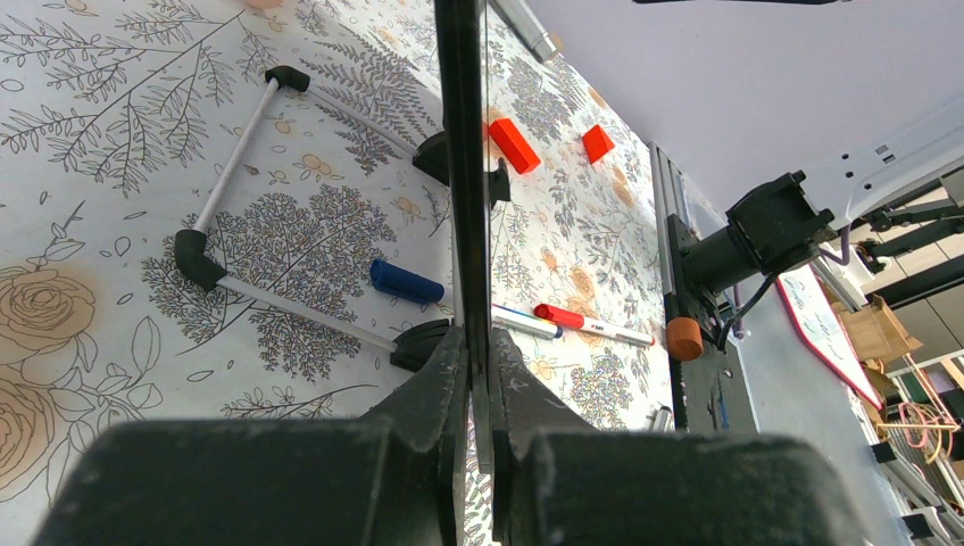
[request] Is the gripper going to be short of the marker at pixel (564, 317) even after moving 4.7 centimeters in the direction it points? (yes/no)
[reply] Yes.
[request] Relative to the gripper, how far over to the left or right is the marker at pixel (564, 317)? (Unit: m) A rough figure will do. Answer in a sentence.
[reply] The sideways correction needed to align the end effector with the marker at pixel (564, 317) is 0.06 meters to the right.
